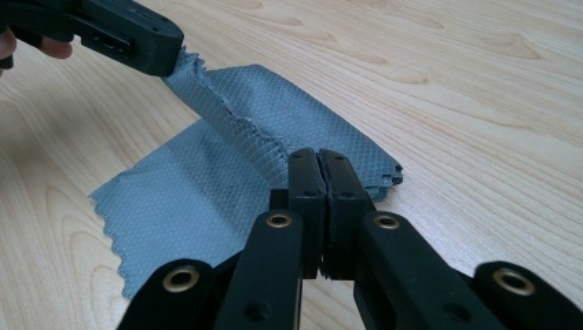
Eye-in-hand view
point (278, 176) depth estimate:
12.0 centimeters
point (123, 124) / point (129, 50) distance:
10.1 centimeters
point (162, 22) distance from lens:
13.8 centimeters
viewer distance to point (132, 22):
12.7 centimeters
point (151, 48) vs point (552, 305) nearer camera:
Point (552, 305)
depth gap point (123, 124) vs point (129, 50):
8.5 centimeters
